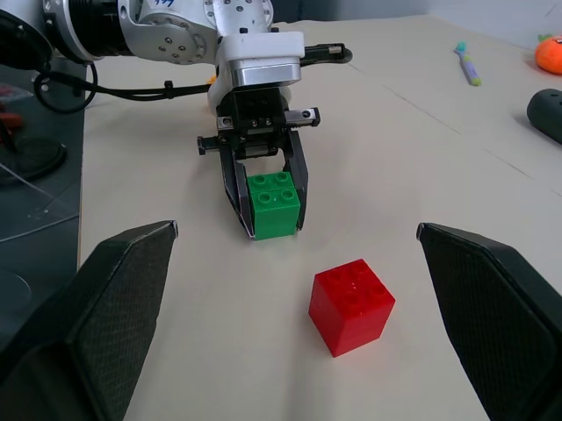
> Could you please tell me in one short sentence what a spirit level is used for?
A spirit level is used to check whether a surface is perfectly horizontal or vertical.
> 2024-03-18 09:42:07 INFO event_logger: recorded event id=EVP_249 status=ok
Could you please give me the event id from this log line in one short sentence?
The event id is EVP_249.
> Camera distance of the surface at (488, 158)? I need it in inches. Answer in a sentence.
It's 13.5 inches away.
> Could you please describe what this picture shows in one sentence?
A robot arm holds a green block over a pale table, with a red cube nearby and the dark fingers of the camera's own gripper at the left and right edges.
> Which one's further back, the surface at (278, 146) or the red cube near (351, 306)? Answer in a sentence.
I think the surface at (278, 146).
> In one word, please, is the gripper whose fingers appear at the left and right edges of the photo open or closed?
Open
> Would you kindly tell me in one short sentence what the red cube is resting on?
The red cube is resting on the pale tabletop.
